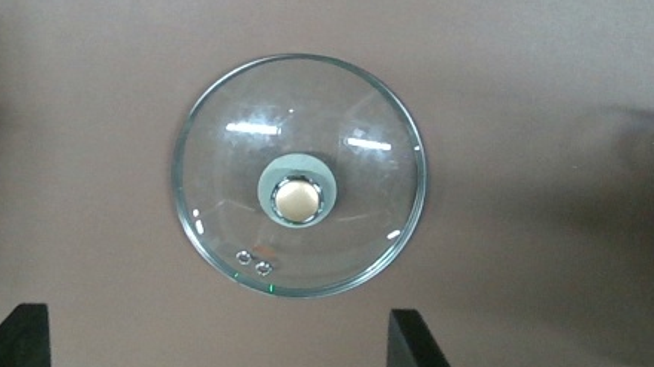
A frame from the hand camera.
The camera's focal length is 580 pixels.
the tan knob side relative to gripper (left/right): right
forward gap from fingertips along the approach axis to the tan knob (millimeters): 323
